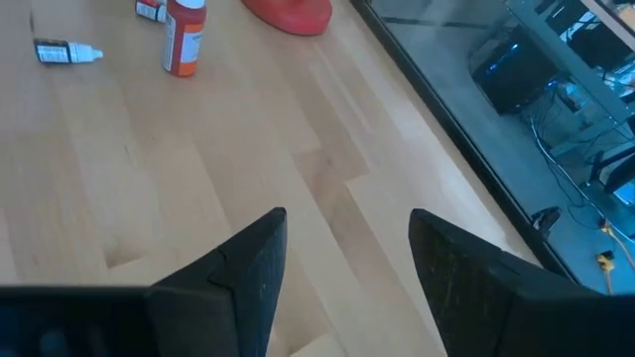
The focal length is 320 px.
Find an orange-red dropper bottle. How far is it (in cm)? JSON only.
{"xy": [184, 38], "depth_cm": 30.1}
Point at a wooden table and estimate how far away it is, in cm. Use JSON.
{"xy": [198, 178], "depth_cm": 29.0}
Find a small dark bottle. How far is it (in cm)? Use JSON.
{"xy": [62, 53], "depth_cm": 28.0}
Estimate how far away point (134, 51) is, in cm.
33.2
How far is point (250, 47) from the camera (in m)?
0.414
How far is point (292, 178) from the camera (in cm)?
33.4
